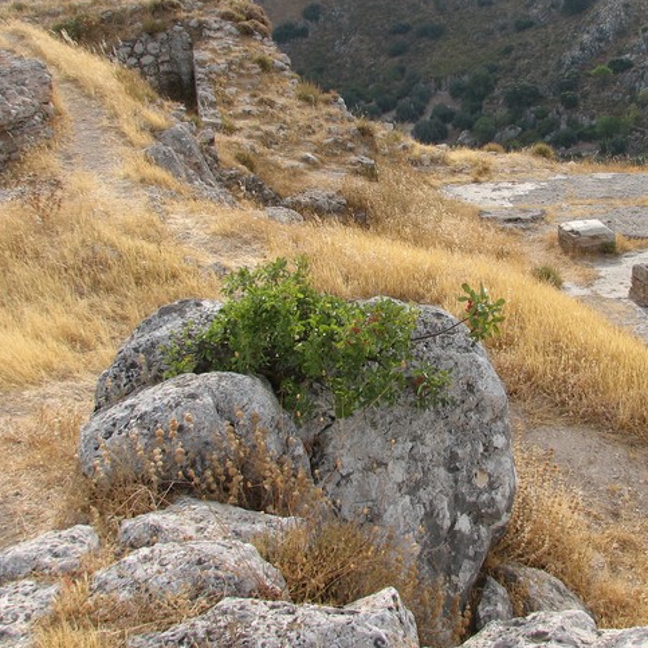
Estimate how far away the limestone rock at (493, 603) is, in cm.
315.1
